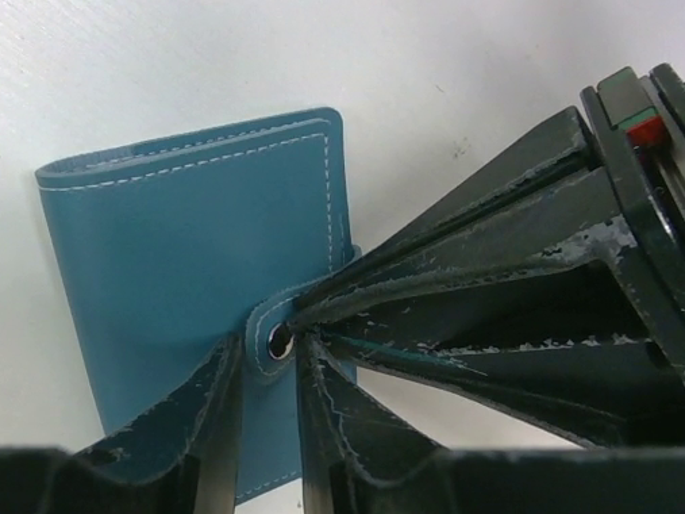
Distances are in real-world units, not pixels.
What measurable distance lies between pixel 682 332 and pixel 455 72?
111 mm

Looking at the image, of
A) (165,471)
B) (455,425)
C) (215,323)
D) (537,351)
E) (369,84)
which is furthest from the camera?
(455,425)

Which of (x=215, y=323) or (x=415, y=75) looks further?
(x=415, y=75)

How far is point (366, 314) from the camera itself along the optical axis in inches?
5.48

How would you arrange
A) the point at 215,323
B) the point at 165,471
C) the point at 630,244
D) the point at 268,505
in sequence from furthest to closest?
the point at 268,505
the point at 215,323
the point at 630,244
the point at 165,471

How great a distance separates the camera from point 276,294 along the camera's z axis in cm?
15.5

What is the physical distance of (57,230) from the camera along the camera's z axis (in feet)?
0.409

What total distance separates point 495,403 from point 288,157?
78mm

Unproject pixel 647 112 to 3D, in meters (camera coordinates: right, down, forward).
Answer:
(0.057, -0.027, 0.118)

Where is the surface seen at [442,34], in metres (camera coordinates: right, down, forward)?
(0.029, -0.065, 0.179)

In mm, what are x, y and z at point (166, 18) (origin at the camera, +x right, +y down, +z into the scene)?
(-40, -55, 132)

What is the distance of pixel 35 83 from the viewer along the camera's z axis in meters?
0.120

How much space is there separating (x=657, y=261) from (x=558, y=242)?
0.014m

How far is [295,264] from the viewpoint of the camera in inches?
6.17

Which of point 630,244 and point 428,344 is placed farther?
point 428,344

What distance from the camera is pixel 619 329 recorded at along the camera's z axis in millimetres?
114

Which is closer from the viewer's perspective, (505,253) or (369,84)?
(505,253)

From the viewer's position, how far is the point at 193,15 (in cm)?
13.5

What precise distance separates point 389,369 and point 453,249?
39mm

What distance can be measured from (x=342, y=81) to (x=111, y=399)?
4.14 inches

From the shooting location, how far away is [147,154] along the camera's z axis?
0.134 metres

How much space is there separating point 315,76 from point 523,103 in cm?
8.4

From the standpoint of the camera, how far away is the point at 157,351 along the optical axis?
0.462 ft
